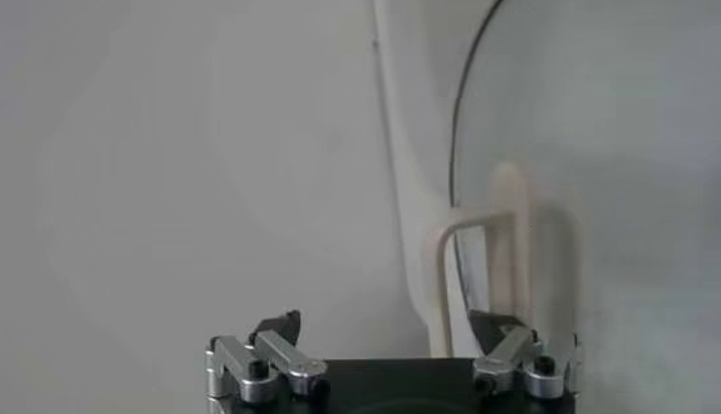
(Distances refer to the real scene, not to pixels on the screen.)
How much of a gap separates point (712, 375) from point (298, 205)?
18.50 inches

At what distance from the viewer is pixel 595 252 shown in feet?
0.640

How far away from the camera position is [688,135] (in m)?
0.140

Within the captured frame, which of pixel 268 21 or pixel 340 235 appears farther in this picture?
pixel 340 235

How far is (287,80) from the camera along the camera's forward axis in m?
0.534

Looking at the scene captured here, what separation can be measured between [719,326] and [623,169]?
2.54 inches

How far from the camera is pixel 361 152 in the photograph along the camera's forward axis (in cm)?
56.6

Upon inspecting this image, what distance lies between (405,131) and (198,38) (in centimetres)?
26.7

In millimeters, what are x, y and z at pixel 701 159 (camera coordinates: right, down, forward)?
(111, -15, 137)

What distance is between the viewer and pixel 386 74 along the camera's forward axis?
517mm

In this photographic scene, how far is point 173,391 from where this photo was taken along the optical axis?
586 mm

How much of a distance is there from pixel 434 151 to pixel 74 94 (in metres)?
0.416

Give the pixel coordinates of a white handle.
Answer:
(506, 249)

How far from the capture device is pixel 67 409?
56.7 centimetres

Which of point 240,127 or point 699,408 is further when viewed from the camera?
point 240,127

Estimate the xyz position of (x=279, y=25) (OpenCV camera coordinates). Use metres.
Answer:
(-0.097, -0.217, 0.520)

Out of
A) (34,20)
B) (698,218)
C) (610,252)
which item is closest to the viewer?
(698,218)

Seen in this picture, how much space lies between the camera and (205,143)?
53.1 cm
